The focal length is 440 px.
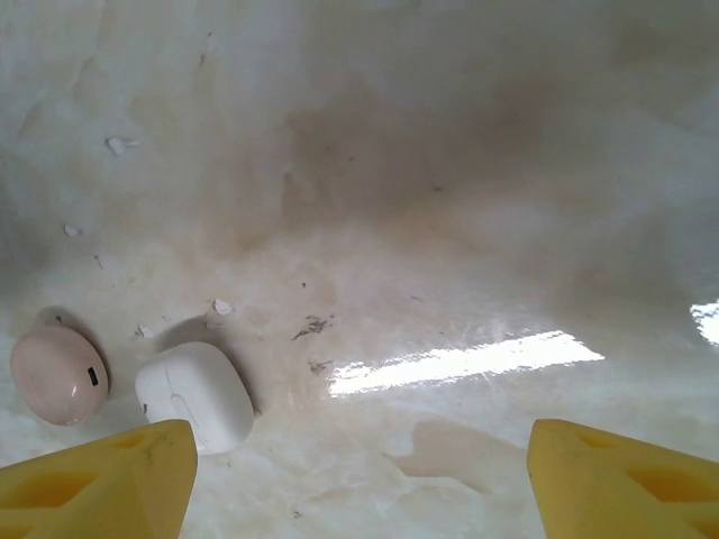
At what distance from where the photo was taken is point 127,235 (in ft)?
0.583

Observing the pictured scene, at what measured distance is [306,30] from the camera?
0.125 metres

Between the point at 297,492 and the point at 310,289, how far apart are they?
0.094 metres

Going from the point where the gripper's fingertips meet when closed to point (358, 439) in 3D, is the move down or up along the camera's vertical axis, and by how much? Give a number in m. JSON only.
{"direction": "down", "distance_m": 0.026}

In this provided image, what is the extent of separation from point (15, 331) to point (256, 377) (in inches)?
6.11

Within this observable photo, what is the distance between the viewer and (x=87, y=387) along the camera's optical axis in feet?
0.645

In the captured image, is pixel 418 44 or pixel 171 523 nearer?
pixel 171 523

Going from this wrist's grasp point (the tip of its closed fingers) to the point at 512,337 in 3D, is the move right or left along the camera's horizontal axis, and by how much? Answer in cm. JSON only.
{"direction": "right", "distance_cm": 4.4}

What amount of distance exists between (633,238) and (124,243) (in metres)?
0.179

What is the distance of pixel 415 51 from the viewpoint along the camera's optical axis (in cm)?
11.5

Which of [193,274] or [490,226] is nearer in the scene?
[490,226]

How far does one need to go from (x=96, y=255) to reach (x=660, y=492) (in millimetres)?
205

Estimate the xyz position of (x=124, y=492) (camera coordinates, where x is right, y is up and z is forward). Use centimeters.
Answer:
(-3.7, -3.4, 6.8)

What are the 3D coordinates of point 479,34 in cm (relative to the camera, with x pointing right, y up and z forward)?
(3.0, 5.9, 10.9)

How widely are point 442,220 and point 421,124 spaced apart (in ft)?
0.089

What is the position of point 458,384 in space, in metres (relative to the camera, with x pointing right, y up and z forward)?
(0.031, -0.035, 0.140)

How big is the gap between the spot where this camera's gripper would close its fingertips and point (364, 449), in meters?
0.076

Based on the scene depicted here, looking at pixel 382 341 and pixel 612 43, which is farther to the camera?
pixel 382 341

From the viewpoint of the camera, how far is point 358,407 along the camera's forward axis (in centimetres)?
15.8

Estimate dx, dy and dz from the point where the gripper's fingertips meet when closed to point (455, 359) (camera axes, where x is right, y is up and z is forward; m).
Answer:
(0.029, 0.009, 0.045)

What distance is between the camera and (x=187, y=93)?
14.6 cm

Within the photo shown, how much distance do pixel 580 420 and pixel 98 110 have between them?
0.196 m

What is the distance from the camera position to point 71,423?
206mm

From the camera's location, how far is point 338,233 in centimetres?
14.0

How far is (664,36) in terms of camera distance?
0.312 feet

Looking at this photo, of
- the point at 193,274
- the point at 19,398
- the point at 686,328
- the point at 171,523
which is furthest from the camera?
the point at 19,398

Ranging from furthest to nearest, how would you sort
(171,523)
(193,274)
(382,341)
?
(193,274) > (382,341) > (171,523)
